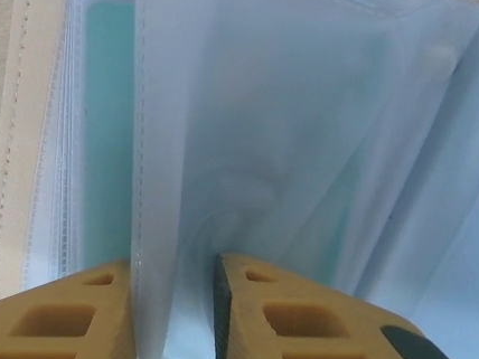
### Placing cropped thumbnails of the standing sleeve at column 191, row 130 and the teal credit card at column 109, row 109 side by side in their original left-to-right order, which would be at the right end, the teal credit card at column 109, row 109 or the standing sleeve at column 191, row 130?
the standing sleeve

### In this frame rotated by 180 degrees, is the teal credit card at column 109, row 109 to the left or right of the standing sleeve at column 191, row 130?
right

